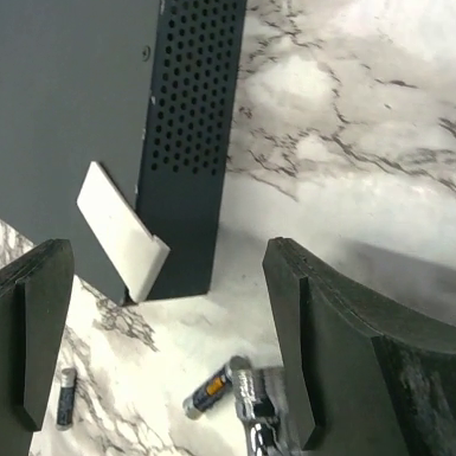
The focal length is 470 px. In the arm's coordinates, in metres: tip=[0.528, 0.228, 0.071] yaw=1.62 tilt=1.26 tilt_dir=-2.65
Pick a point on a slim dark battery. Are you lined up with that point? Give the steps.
Slim dark battery: at (217, 386)
Where the gripper would land if lowered straight down: (276, 251)
Offset right in the picture ≈ -0.029 m
Offset up in the picture ≈ -0.055 m
Picture right, in the arm's axes = (cos(yaw), sin(yaw)) = (cos(1.62), sin(1.62)) = (-0.049, 0.999)
Picture up, in the arm's axes = (-sin(yaw), cos(yaw)) = (-0.999, -0.049)
Move = offset right · picture right + offset up · picture up = -0.029 · (-0.049, 0.999) + (-0.055) · (-0.999, -0.049) = (0.056, -0.026) m
Goal = tip + move = (0.528, 0.228) + (0.056, -0.026) = (0.584, 0.202) m
Length of the move = √(0.056² + (-0.026)²) = 0.062 m
Lined up (within 0.02 m)? 0.062 ≥ 0.02, so no
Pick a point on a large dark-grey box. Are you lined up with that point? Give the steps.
Large dark-grey box: at (98, 11)
Where the gripper would land if lowered straight down: (276, 251)
Offset right in the picture ≈ -0.056 m
Offset up in the picture ≈ 0.110 m
Picture right, in the arm's axes = (cos(yaw), sin(yaw)) = (cos(1.62), sin(1.62)) = (-0.049, 0.999)
Picture up, in the arm's axes = (-sin(yaw), cos(yaw)) = (-0.999, -0.049)
Move = offset right · picture right + offset up · picture up = -0.056 · (-0.049, 0.999) + 0.110 · (-0.999, -0.049) = (-0.107, -0.061) m
Goal = tip + move = (0.528, 0.228) + (-0.107, -0.061) = (0.421, 0.167) m
Length of the move = √((-0.107)² + (-0.061)²) = 0.123 m
Lined up (within 0.02 m)? 0.123 ≥ 0.02, so no
